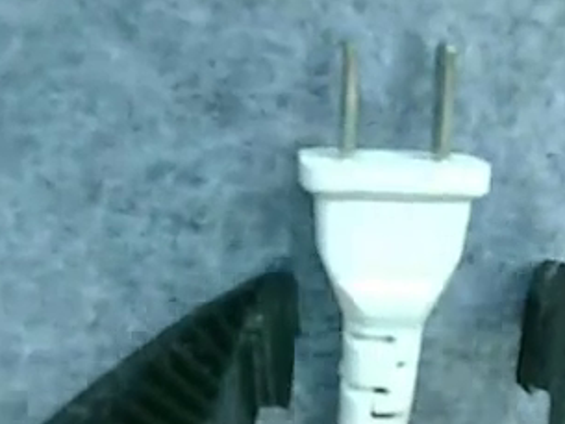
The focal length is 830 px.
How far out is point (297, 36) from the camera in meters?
0.106

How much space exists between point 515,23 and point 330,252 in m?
0.039

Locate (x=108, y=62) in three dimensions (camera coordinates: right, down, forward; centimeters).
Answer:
(-2.2, -1.9, 10.6)

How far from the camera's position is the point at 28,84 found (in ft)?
0.348

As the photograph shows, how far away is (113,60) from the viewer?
0.347ft

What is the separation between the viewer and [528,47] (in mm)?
108

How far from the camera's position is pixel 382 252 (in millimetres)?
102

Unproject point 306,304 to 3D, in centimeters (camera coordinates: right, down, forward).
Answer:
(0.3, 1.3, 11.8)

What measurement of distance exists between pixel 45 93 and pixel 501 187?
0.061 meters

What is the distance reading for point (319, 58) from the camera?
107 millimetres

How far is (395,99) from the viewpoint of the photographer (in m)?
0.109

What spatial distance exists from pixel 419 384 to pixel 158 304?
1.53 inches

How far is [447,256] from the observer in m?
0.103

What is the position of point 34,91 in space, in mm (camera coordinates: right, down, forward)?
(-31, -15, 106)

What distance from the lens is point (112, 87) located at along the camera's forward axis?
107 millimetres

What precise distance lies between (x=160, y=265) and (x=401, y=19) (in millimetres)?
46

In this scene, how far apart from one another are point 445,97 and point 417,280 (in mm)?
25

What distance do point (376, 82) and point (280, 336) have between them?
0.116 feet
